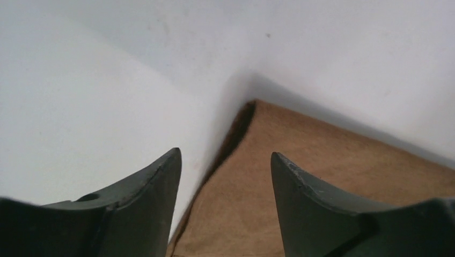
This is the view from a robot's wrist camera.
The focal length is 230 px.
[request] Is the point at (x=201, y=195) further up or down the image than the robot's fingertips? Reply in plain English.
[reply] The point at (x=201, y=195) is further down in the image.
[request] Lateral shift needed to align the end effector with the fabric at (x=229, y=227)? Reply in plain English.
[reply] I'd say 0.3 cm to the right.
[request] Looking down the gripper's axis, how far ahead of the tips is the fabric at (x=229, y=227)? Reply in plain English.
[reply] The fabric at (x=229, y=227) is 0.6 cm ahead.
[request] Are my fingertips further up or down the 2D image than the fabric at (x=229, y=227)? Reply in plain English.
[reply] The fingertips are further up in the 2D image.
